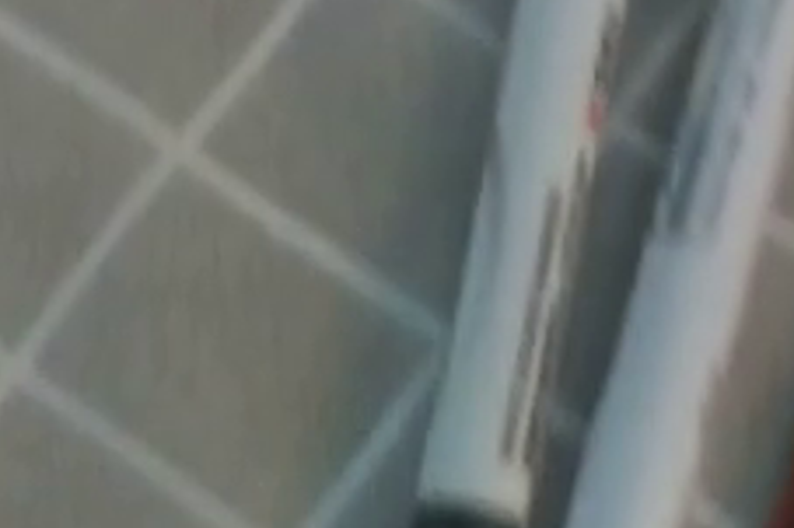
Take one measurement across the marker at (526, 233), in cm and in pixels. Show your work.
Physical span ~ 1.4 cm
Edge pixels: (472, 224), (575, 242)
Span in the image = sqrt((575 - 472)**2 + (242 - 224)**2) = 105 px
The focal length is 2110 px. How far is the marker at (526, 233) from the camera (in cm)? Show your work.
Depth = focal length * physical span / span in the image = 2110 * 1.4 / 105 = 28.1 cm
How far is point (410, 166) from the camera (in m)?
0.297
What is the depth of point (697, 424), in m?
0.278
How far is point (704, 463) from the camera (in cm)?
28.5
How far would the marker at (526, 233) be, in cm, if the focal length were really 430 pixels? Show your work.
Depth = focal length * physical span / span in the image = 430 * 1.4 / 105 = 5.7 cm
